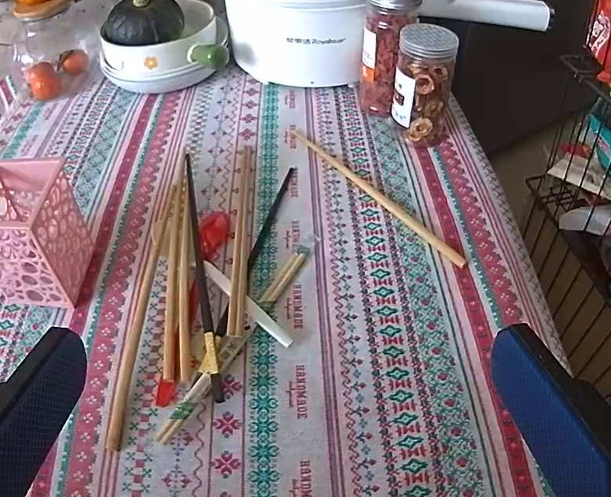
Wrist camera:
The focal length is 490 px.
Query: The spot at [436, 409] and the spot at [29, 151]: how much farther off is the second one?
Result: Depth difference is 18.1 cm.
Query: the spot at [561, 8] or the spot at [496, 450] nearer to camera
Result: Pretty sure it's the spot at [496, 450].
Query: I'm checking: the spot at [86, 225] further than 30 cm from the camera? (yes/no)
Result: Yes.
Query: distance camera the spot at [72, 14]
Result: It's 51.4 cm away.
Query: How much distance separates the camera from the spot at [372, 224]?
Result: Approximately 41.9 cm.
